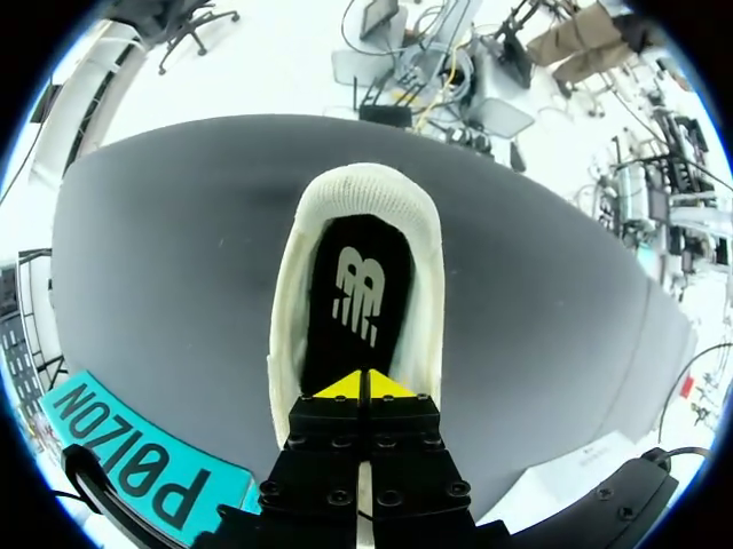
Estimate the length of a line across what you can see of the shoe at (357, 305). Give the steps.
True size: about 7.9 cm
Opposite edges: (273, 305), (443, 305)
Size in pixels = 443 - 273 = 170 px
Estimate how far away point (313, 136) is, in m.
0.169
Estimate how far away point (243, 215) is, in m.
0.174
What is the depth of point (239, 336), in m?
0.185
